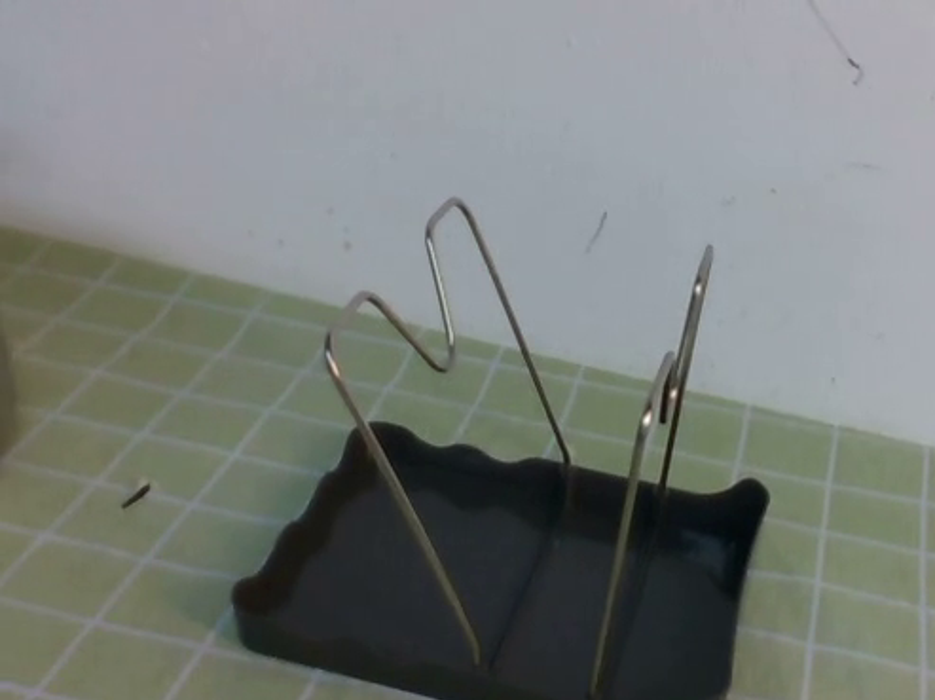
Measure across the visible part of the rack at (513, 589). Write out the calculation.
Actual span ≈ 20.9 cm
Opposite edges: (351, 414), (759, 520)
Span in pixels = √((759 - 351)² + (520 - 414)²) = 422 px
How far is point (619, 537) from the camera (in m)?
0.53
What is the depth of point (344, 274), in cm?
67.7
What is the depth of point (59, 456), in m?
0.55
